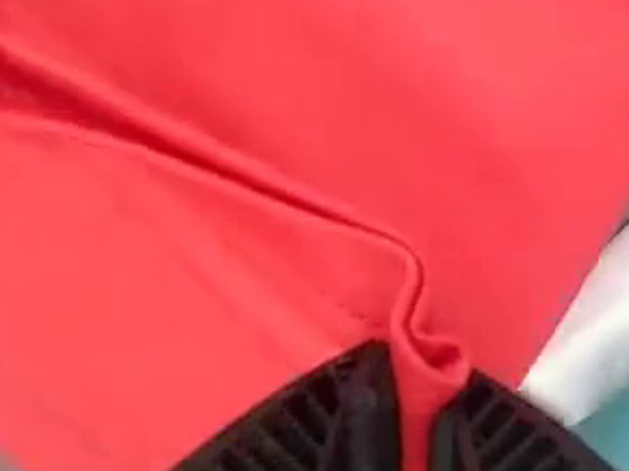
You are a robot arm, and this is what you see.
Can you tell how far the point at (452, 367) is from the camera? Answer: The camera is 13.3 cm from the point at (452, 367).
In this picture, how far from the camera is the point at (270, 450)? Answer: Roughly 11.2 cm.
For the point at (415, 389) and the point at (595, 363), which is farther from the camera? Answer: The point at (595, 363) is the more distant one.
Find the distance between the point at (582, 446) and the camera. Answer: It's about 10.9 cm away.
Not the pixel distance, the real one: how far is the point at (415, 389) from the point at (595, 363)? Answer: Approximately 10.8 cm.
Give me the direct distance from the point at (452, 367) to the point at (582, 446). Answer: Around 2.7 cm.
